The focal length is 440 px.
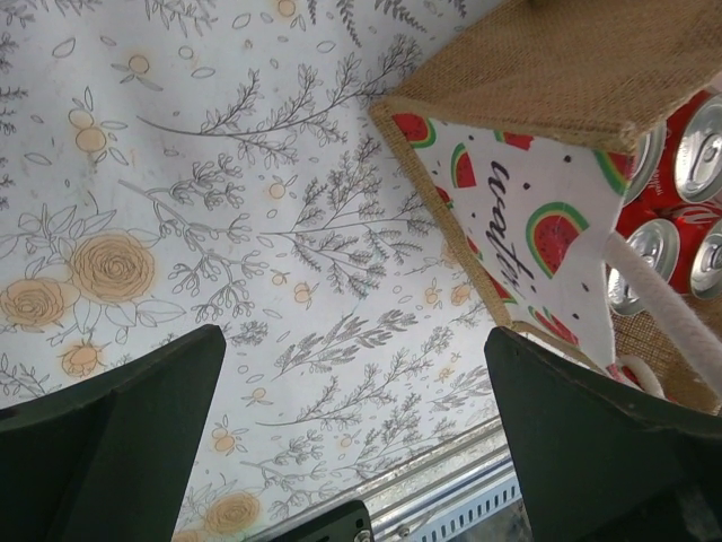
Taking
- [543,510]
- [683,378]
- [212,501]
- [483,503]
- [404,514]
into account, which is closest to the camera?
[543,510]

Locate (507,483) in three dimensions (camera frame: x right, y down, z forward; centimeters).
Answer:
(15.0, 21.6, 45.2)

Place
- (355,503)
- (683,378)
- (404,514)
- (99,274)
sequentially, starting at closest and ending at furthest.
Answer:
(99,274), (683,378), (355,503), (404,514)

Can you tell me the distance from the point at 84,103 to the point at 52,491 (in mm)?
193

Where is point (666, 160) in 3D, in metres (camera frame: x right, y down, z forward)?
(0.145, -0.055, 0.207)

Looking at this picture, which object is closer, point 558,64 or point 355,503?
point 558,64

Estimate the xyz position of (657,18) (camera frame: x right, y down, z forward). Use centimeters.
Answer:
(12.9, -11.3, 19.0)

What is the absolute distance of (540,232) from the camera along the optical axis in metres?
0.192

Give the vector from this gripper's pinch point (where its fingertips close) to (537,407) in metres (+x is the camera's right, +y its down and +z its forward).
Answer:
(0.047, 0.014, -0.041)

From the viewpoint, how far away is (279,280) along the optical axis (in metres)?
0.272

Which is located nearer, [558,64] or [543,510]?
[543,510]

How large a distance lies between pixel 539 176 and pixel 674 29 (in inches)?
3.12

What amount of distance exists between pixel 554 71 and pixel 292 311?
0.641 feet

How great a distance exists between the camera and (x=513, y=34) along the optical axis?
24.8 centimetres

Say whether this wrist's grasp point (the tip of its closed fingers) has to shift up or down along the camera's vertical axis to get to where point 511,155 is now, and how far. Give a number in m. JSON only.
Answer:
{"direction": "up", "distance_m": 0.074}

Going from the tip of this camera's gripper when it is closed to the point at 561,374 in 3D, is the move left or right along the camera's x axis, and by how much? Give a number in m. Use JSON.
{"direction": "right", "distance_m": 0.049}

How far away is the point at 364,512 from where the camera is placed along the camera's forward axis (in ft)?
1.209

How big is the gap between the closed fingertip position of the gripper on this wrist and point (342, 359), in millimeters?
168

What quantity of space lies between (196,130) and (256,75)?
0.139ft

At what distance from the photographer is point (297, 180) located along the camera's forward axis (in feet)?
0.836

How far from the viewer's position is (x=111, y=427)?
0.273ft

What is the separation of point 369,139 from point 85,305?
18.4 cm

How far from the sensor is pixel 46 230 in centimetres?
21.2

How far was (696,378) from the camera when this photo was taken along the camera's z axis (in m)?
0.246

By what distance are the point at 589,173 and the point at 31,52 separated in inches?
9.29

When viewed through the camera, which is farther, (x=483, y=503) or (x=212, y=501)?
(x=483, y=503)

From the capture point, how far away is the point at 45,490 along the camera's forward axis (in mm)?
67
